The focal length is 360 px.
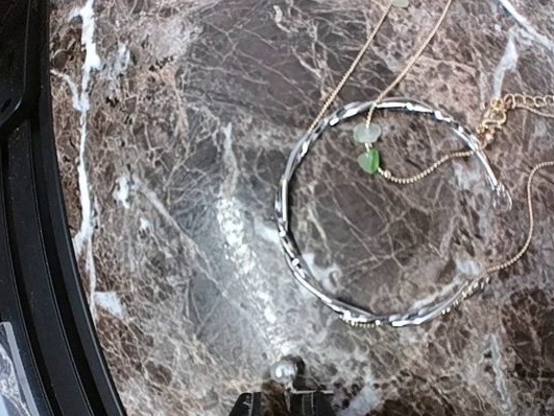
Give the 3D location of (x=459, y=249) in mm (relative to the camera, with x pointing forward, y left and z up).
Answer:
(89, -50, -11)

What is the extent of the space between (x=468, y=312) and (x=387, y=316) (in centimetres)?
2.4

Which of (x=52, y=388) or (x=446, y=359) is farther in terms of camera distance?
(x=52, y=388)

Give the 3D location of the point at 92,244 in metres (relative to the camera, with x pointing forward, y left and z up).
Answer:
(0.125, 0.071, -0.013)

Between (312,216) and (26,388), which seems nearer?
(312,216)

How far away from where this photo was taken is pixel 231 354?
0.103 meters

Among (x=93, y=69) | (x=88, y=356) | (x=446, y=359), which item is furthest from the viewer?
(x=93, y=69)

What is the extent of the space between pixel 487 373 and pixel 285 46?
12.1 centimetres

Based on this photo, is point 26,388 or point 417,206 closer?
point 417,206

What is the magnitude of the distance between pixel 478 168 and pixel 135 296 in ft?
0.386

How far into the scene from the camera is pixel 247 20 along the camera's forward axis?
0.121 m

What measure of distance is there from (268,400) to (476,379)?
2.42 inches

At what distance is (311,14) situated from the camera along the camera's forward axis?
0.114 meters

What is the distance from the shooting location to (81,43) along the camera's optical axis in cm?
15.0

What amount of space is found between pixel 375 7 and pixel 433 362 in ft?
0.374

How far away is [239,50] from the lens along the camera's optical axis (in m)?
0.120

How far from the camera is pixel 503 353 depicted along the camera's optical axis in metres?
0.080

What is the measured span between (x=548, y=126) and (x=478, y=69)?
2.8 cm

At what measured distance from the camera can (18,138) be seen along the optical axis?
0.153 meters

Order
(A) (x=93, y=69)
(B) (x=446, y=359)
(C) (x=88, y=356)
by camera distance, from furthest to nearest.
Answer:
(A) (x=93, y=69), (C) (x=88, y=356), (B) (x=446, y=359)

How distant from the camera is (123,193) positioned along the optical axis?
0.124 meters

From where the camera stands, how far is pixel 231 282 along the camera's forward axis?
106 millimetres

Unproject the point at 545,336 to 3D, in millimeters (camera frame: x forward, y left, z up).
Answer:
(77, -76, -35)
